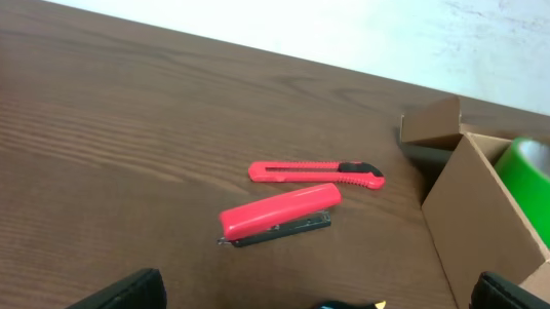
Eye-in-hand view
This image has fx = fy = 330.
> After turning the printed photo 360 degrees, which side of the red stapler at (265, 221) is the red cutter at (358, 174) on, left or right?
Right
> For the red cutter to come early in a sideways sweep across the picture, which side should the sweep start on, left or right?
Right
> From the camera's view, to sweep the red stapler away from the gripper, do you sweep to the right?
No
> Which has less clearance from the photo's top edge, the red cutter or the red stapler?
The red cutter
